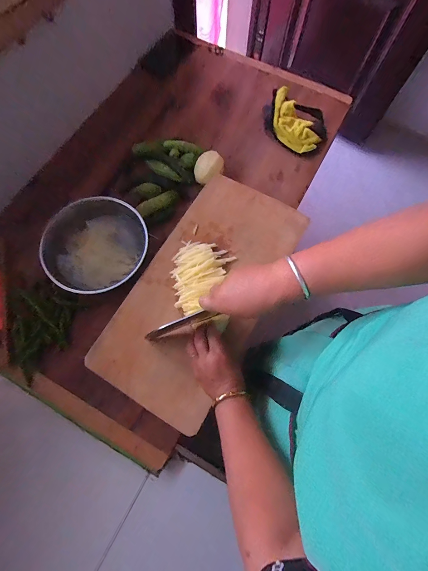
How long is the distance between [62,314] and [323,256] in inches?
19.99

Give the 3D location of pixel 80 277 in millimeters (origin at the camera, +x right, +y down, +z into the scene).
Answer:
(-277, -16, 559)

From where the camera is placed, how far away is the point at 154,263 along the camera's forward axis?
1.735 feet

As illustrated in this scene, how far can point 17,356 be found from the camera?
52.0cm

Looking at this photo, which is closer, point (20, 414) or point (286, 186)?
point (286, 186)

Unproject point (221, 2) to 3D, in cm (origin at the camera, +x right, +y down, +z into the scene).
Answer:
(4.2, -157.2, 150.3)

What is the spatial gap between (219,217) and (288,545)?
19.66 inches

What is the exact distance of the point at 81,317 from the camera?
561 millimetres

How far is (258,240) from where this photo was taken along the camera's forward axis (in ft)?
1.79

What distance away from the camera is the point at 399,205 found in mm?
1552

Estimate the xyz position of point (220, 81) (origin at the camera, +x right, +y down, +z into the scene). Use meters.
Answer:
(0.019, -0.595, 0.786)

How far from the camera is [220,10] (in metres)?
1.52

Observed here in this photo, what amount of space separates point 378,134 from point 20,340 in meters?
1.85

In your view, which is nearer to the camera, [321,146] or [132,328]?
[132,328]

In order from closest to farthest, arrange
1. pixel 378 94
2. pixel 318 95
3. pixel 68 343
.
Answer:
pixel 68 343 → pixel 318 95 → pixel 378 94

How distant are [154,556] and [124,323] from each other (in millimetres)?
571

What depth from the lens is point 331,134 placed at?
2.412 feet

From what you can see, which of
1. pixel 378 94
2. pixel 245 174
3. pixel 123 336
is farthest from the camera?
pixel 378 94

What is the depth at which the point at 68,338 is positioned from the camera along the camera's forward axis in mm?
543

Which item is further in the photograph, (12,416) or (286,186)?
(12,416)

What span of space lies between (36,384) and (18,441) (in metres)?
0.47

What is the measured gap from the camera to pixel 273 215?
55.6 cm

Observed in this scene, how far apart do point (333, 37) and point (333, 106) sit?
3.104 feet
